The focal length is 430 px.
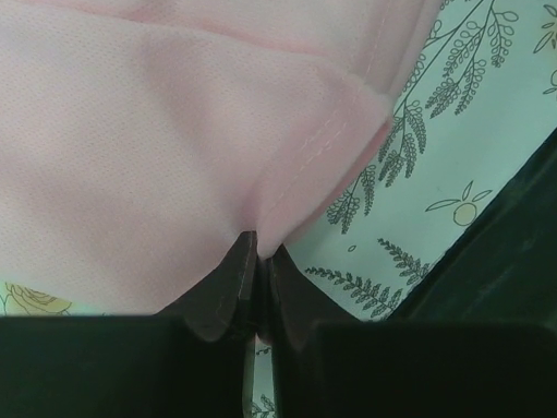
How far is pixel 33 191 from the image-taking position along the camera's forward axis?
142 millimetres

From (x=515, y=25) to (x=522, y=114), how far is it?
0.091ft

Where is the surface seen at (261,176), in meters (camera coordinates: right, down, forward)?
(-0.006, -0.011, 0.144)

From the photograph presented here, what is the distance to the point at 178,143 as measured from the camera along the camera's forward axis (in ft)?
0.457

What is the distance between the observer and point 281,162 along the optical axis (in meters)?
0.143

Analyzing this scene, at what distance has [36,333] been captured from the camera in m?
0.033

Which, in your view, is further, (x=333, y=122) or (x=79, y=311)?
(x=79, y=311)

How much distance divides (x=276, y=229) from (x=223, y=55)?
59 mm

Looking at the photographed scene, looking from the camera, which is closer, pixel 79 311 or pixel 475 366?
pixel 475 366

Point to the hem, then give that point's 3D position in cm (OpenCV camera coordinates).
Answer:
[305, 162], at (0.9, -1.6, 14.2)

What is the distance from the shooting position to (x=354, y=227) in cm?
15.2

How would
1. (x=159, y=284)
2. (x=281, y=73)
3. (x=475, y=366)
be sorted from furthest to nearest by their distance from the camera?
(x=159, y=284) → (x=281, y=73) → (x=475, y=366)

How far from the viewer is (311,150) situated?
14.2 centimetres

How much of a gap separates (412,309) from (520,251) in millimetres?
43

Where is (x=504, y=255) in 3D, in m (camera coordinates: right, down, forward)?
(0.081, 0.017, 0.156)

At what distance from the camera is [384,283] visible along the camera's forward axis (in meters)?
0.159

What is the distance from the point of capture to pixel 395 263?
0.156 m

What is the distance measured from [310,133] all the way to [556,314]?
116mm
